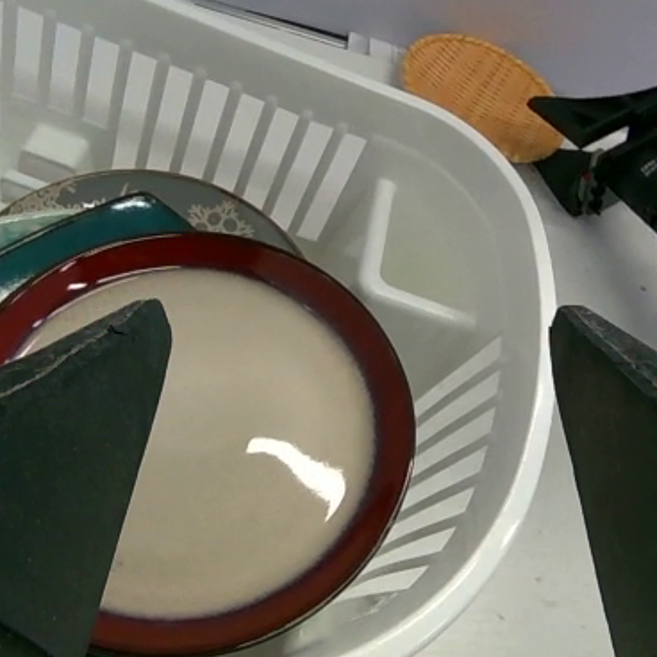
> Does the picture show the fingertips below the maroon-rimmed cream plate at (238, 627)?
No.
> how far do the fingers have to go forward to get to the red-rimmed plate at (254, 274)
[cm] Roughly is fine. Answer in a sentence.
The approach depth from the fingertips to the red-rimmed plate at (254, 274) is about 14cm.
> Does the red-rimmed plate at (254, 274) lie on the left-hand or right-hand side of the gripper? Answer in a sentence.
With respect to the fingers, the red-rimmed plate at (254, 274) is located on the left.
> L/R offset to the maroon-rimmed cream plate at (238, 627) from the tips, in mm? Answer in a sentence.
The lateral offset of the maroon-rimmed cream plate at (238, 627) from the gripper fingertips is 46mm to the left.
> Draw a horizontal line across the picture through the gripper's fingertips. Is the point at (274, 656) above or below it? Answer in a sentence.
In the picture, the point at (274, 656) is below the gripper's fingertips.
